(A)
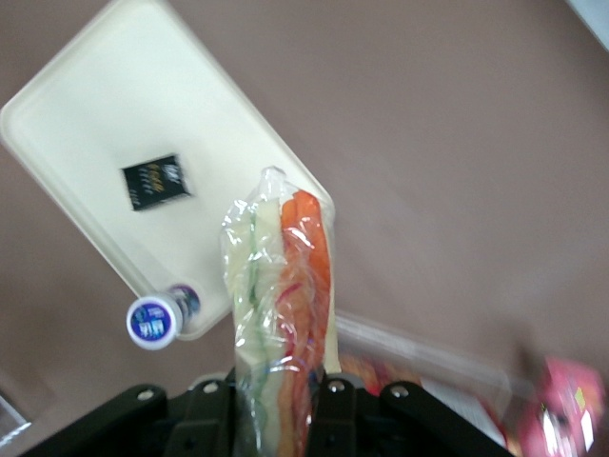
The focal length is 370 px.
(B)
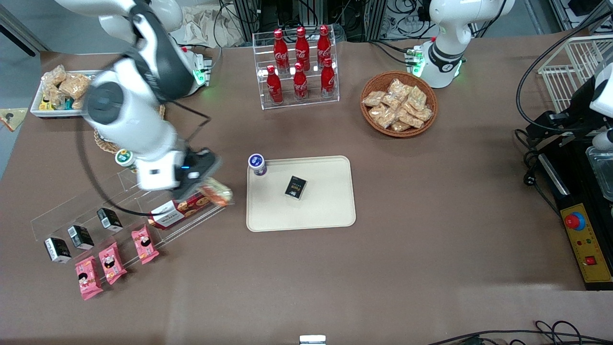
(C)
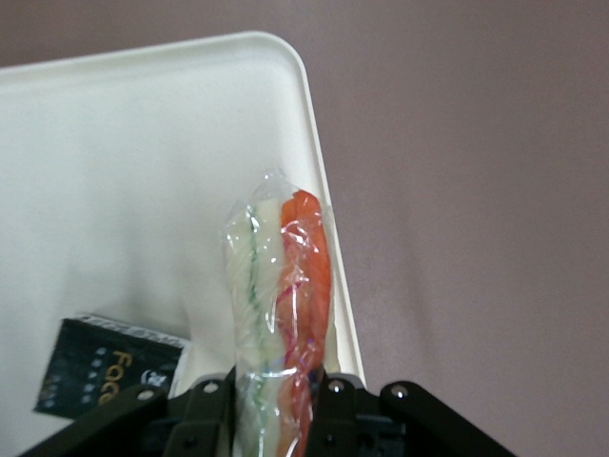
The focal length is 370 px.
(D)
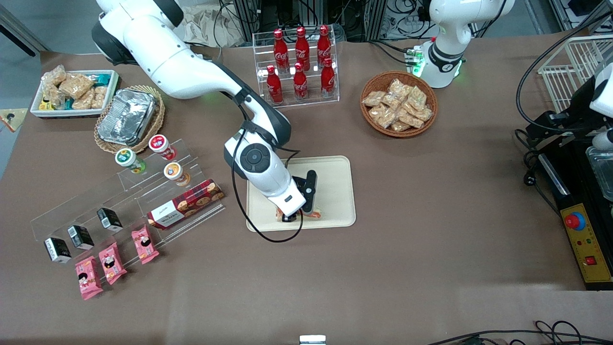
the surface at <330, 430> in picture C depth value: 8.1 cm.
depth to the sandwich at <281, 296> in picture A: 13.7 cm.
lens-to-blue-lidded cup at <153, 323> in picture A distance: 38.8 cm.
